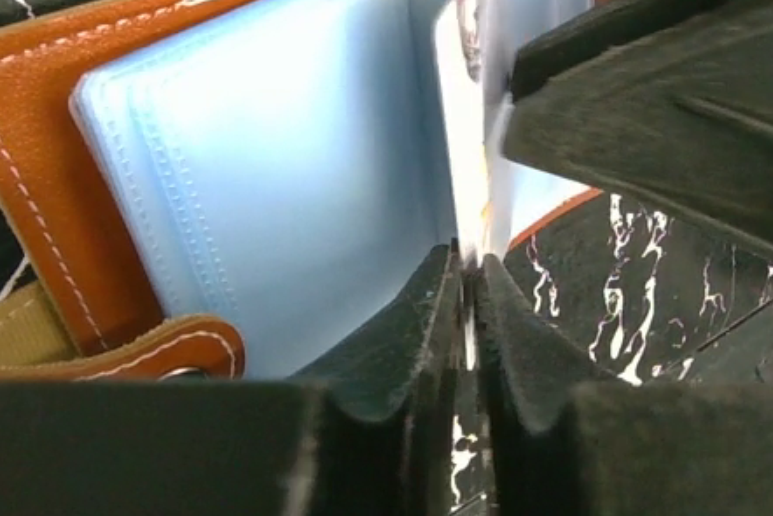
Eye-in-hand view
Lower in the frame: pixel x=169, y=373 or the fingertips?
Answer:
Pixel x=169, y=373.
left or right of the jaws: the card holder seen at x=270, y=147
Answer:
Left.
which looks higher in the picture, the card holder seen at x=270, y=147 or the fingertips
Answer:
The card holder seen at x=270, y=147.
